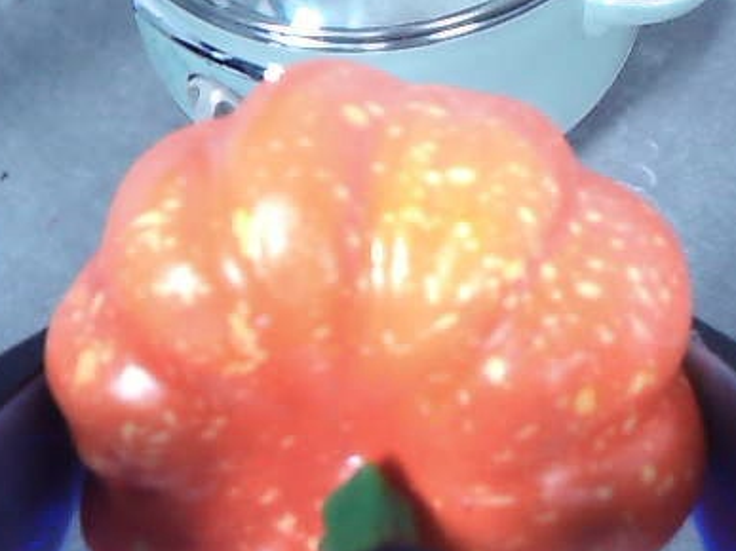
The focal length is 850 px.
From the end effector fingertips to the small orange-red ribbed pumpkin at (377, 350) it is 5.5cm.
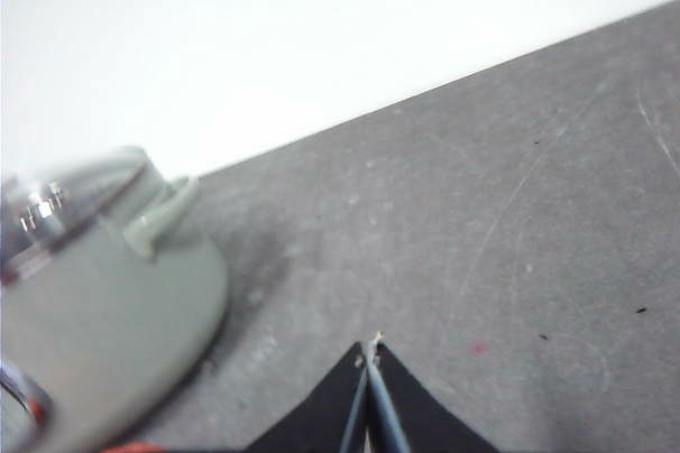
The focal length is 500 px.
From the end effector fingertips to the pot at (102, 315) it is 24.0cm.
